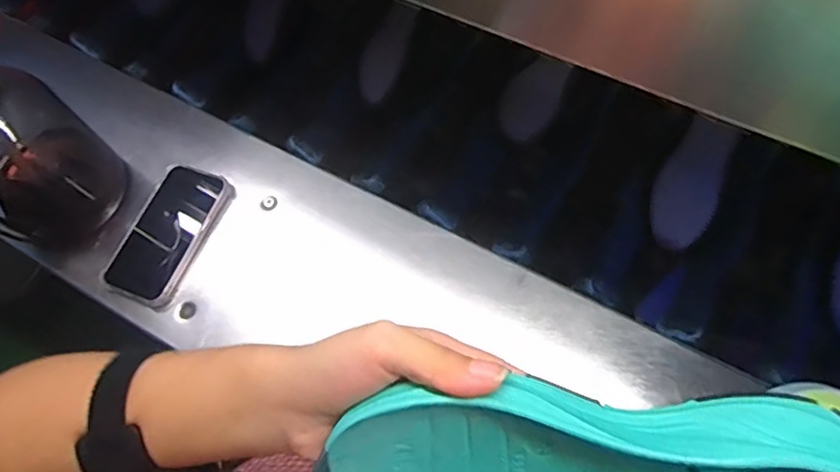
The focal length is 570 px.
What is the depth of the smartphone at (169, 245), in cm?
61.3
